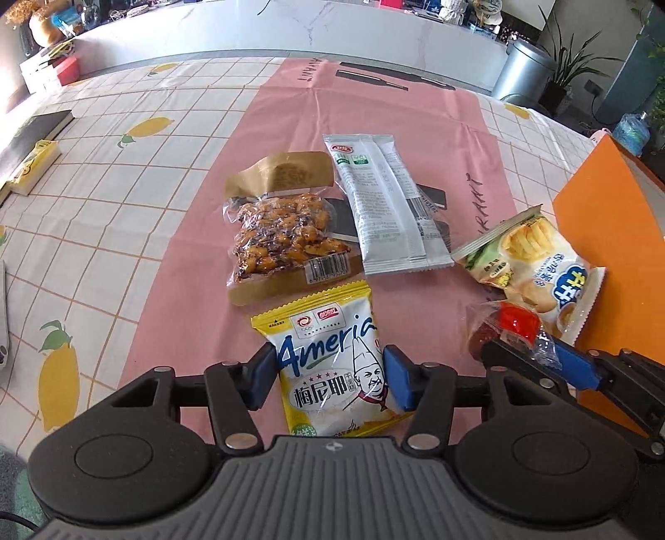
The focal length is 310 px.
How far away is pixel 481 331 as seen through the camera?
0.159m

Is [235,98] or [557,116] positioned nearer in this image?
[235,98]

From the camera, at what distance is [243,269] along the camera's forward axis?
7.42 inches

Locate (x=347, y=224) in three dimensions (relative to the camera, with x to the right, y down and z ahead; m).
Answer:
(0.011, -0.040, 0.232)

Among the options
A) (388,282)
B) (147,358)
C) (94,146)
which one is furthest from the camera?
(94,146)

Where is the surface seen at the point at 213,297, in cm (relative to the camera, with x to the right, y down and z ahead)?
(-7.9, 1.3, 19.4)

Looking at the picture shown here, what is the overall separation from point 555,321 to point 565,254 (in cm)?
5.2

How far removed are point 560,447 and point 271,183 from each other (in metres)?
0.224

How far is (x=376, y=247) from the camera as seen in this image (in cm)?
19.4

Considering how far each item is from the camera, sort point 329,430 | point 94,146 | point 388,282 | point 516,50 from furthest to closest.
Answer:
point 516,50 → point 94,146 → point 388,282 → point 329,430

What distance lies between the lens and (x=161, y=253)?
20.4 cm

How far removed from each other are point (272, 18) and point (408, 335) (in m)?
1.638

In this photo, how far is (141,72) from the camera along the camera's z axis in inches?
13.83

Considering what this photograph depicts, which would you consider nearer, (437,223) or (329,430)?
(329,430)

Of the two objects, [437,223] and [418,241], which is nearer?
[418,241]

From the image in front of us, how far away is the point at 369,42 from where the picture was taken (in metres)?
1.238

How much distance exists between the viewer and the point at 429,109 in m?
0.342

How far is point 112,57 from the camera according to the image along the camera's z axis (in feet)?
3.699

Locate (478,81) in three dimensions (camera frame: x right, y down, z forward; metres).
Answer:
(0.809, -1.090, 1.337)

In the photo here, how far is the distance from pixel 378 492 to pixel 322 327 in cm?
10.0

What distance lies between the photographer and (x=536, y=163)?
1.055 feet

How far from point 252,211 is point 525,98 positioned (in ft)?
5.520

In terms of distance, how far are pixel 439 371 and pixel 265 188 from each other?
17.9 cm
